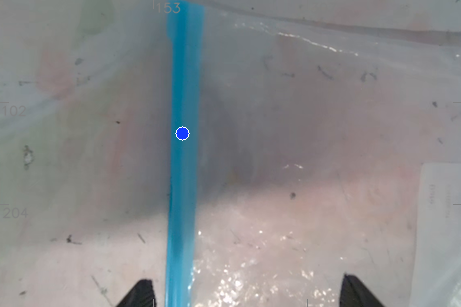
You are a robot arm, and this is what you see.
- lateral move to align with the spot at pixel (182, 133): 2.6 centimetres to the left
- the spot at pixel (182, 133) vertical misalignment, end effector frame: 3.2 centimetres up
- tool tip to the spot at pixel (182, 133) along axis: 5.0 centimetres
